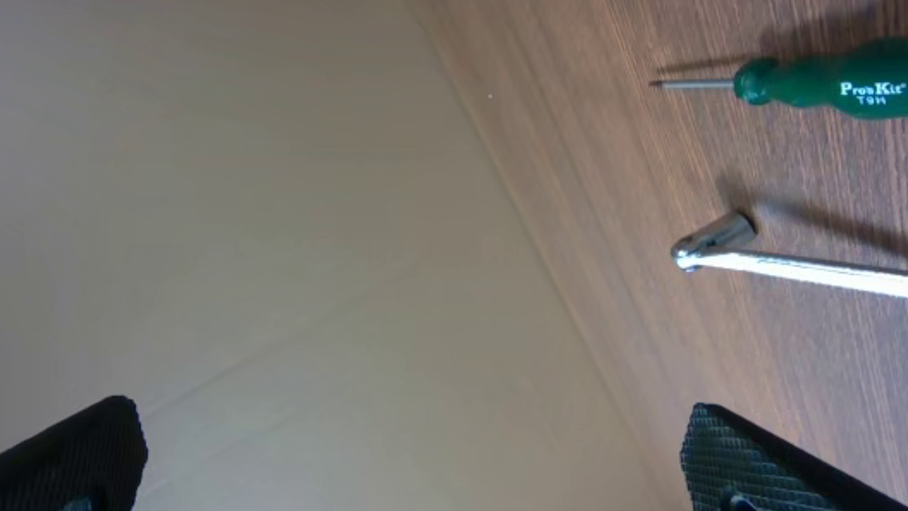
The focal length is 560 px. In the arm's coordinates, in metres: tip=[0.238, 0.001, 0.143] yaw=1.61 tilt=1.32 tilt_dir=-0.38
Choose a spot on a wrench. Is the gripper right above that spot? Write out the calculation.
Wrench: at (831, 265)
Spot straight below the gripper: right of the picture
Offset right in the picture ≈ 0.059 m (measured in the arm's xy plane; from this camera angle, the point appears left of the landing spot)
Offset up in the picture ≈ -0.107 m
Picture right, in the arm's axes = (cos(yaw), sin(yaw)) = (cos(1.61), sin(1.61)) = (-0.039, 0.999)
Picture up, in the arm's axes = (-sin(yaw), cos(yaw)) = (-0.999, -0.039)
Move = offset right × picture right + offset up × picture up = 0.059 × (-0.039, 0.999) + (-0.107) × (-0.999, -0.039) = (0.105, 0.063) m
New position = tip + move = (0.238, 0.001) + (0.105, 0.063) = (0.343, 0.064) m
Distance to move = √(0.105² + 0.063²) = 0.122 m
Lined up (within 0.02 m)? 0.122 ≥ 0.02, so no
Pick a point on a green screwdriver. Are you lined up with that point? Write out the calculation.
Green screwdriver: at (848, 86)
Spot straight below the gripper: right of the picture
Offset right in the picture ≈ -0.002 m
Offset up in the picture ≈ -0.048 m
Picture right, in the arm's axes = (cos(yaw), sin(yaw)) = (cos(1.61), sin(1.61)) = (-0.039, 0.999)
Picture up, in the arm's axes = (-sin(yaw), cos(yaw)) = (-0.999, -0.039)
Move = offset right × picture right + offset up × picture up = -0.002 × (-0.039, 0.999) + (-0.048) × (-0.999, -0.039) = (0.048, 0.000) m
New position = tip + move = (0.238, 0.001) + (0.048, 0.000) = (0.286, 0.001) m
Distance to move = √(0.048² + 0.000²) = 0.048 m
Lined up (within 0.02 m)? 0.048 ≥ 0.02, so no
